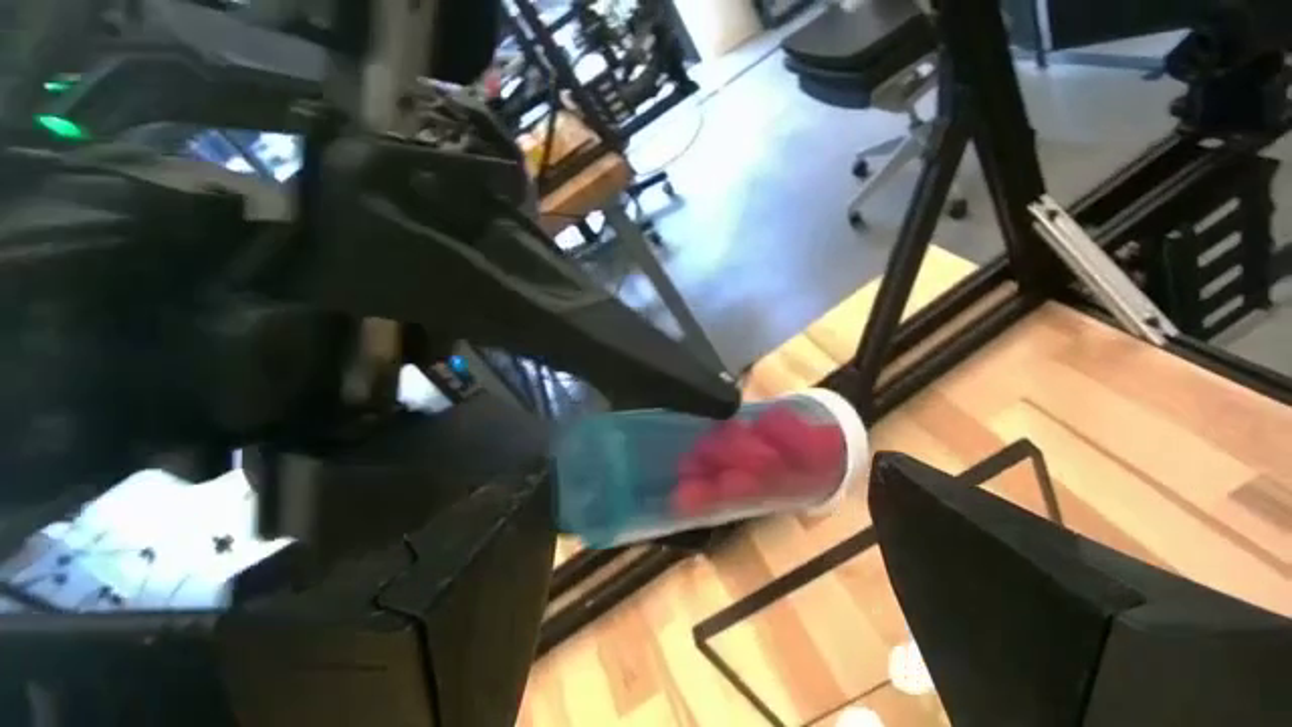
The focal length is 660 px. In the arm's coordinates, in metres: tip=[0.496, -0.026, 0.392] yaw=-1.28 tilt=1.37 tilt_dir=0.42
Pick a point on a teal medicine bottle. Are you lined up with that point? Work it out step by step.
Teal medicine bottle: at (705, 465)
Where the gripper would land if lowered vertically: (716, 487)
Offset right in the picture ≈ 0.000 m
Offset up in the picture ≈ 0.005 m
Picture right, in the arm's axes = (cos(yaw), sin(yaw)) = (cos(-1.28), sin(-1.28)) = (0.287, -0.958)
Picture up, in the arm's axes = (-sin(yaw), cos(yaw)) = (0.958, 0.287)
Move = offset right × picture right + offset up × picture up = 0.000 × (0.287, -0.958) + 0.005 × (0.958, 0.287) = (0.005, 0.001) m
Target = tip + move = (0.496, -0.026) + (0.005, 0.001) = (0.501, -0.025) m
Distance to move = √(0.005² + 0.001²) = 0.005 m
Lined up (within 0.02 m)? 0.005 < 0.02, so yes
